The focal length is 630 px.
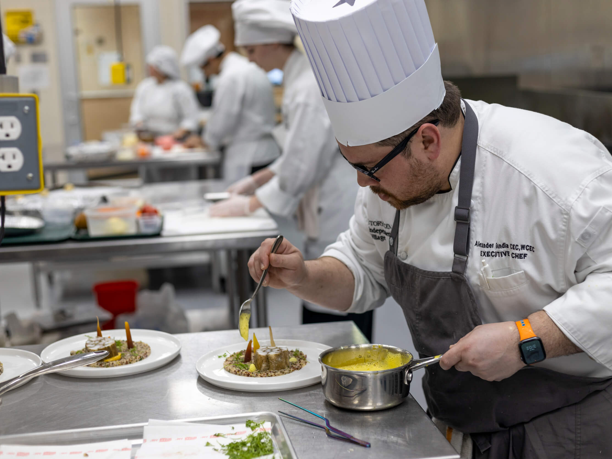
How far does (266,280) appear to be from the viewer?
1491 millimetres

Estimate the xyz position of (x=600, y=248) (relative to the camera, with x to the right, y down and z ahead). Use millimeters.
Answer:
(549, 36, 1165)

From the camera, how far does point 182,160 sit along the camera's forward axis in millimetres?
5066

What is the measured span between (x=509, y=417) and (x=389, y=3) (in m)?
0.86

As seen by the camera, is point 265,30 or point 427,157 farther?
point 265,30

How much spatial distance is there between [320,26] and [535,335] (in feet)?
2.30

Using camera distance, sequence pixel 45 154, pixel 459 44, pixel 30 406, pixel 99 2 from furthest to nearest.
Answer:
pixel 99 2 > pixel 45 154 > pixel 459 44 > pixel 30 406

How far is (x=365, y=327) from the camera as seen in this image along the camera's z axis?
2.66 m

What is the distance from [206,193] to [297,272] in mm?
2270

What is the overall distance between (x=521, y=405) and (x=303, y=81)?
6.15 feet

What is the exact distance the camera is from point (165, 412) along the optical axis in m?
1.17

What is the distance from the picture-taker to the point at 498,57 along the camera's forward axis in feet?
12.6

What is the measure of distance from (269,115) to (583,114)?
8.07 feet

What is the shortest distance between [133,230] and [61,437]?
157cm

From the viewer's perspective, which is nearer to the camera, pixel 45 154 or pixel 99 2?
pixel 45 154

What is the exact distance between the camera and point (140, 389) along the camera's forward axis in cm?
128

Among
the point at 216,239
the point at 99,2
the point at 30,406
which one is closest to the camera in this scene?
the point at 30,406

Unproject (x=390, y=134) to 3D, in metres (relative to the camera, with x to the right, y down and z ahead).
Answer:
(0.17, -0.19, 1.23)

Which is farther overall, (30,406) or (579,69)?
(579,69)

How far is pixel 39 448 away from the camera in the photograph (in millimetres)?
1006

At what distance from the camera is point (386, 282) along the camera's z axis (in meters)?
1.53

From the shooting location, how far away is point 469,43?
4090mm

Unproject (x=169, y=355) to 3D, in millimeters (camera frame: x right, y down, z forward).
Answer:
(-304, 282, 1405)
